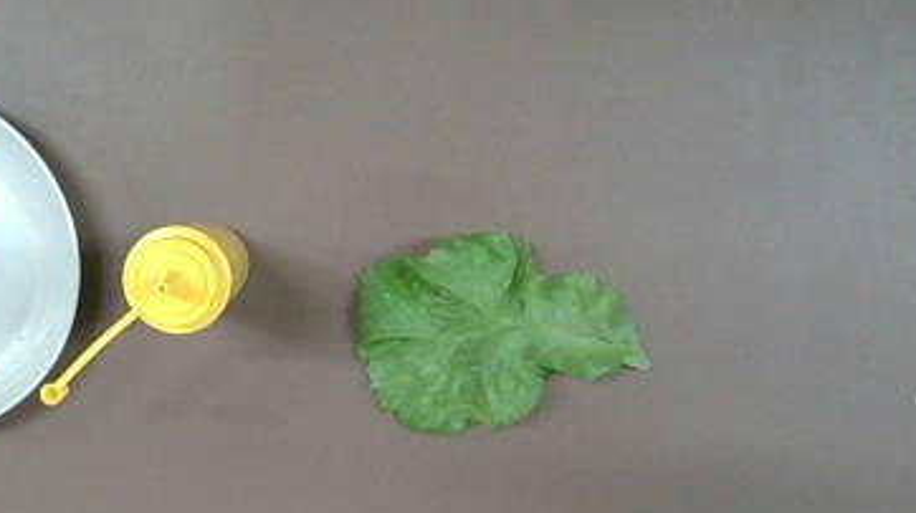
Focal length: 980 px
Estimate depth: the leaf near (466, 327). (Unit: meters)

0.56 meters

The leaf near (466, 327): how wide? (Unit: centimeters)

15 centimeters

